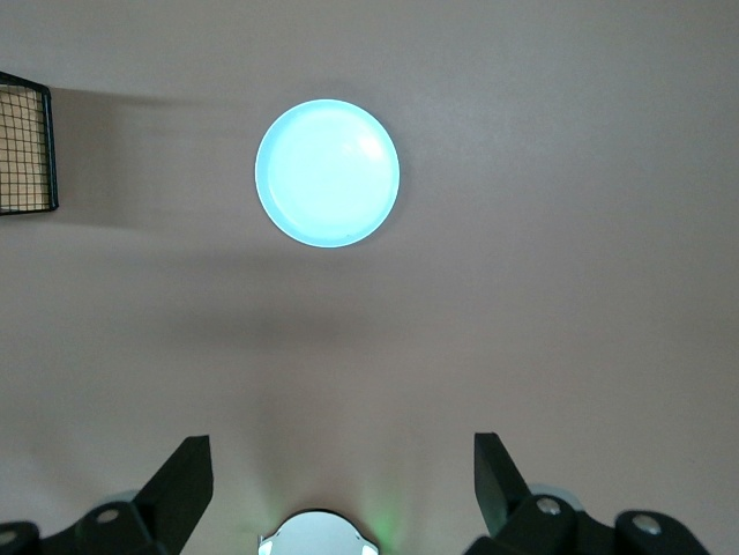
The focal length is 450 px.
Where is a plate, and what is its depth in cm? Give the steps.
Pixel: (327, 168)
Edges: (327, 100), (327, 246)
Size in the image = 246 - 100 = 146 px
True size ≈ 18.3 cm
Depth = focal length × true size / size in the image = 450 × 18.3 / 146 = 56.4 cm
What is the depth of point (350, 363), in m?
0.641
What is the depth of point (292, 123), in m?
0.559
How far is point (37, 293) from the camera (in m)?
0.626
